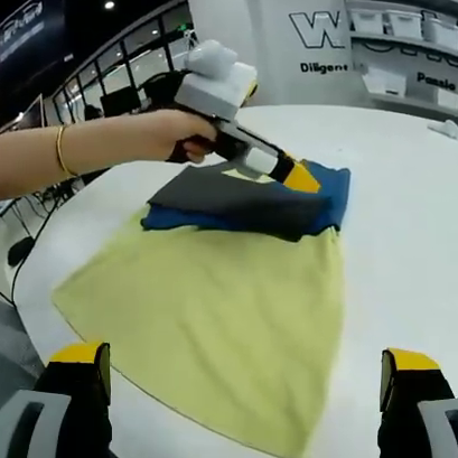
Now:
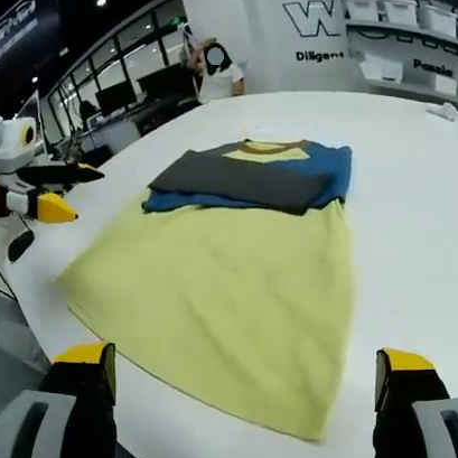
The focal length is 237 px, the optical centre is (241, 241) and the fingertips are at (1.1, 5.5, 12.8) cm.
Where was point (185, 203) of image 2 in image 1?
[183, 222]
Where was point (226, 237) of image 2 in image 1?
[222, 261]
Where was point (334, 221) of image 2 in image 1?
[328, 248]
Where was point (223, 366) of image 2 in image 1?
[214, 388]
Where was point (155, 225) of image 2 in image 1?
[153, 243]
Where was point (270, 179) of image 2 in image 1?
[267, 202]
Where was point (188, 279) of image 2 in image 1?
[184, 301]
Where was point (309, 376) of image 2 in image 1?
[295, 400]
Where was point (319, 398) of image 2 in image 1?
[303, 422]
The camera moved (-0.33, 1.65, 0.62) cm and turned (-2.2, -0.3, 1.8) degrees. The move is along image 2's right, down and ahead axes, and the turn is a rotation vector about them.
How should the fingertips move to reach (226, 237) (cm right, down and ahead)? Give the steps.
Match in image 1: (222, 261)
Lens distortion: small
With the camera's turn undone = (222, 261) rotated by (2.2, 0.3, -1.8) degrees = (224, 252)
Shift in y = 252 - 237 = 15 px
Pixels from centre = 252 - 241 = 11 px
Depth = (focal length × move down - pixels from centre × move ahead) / shift = (237 × 1.65 - 11 × 0.62) / 15 = (391.05 - 6.82) / 15 = 384.23 / 15 = 25.6 cm
Right of the camera = (x - centre x) × depth / focal length = (226 - 241) × 25.6 / 237 = -1.6 cm
Down from the camera = (y - centre y) × depth / focal length = (237 - 241) × 25.6 / 237 = -0.4 cm
Offset = (right, down, depth) - fingertips = (-1.6, -0.4, 25.6) - (1.1, 5.5, 12.8) = (-2.7, -5.9, 12.8) cm
Is that point where the fingertips would close? no
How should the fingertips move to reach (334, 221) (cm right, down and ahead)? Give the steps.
Match in image 1: (328, 248)
Lens distortion: too large to triangulate
Estimated depth ≈ 23.4 cm
Right of the camera ≈ 9.7 cm
Down from the camera ≈ -2.2 cm
Offset = (right, down, depth) - fingertips = (9.7, -2.2, 23.4) - (1.1, 5.5, 12.8) = (8.6, -7.7, 10.6) cm
Is that point where the fingertips would close? no
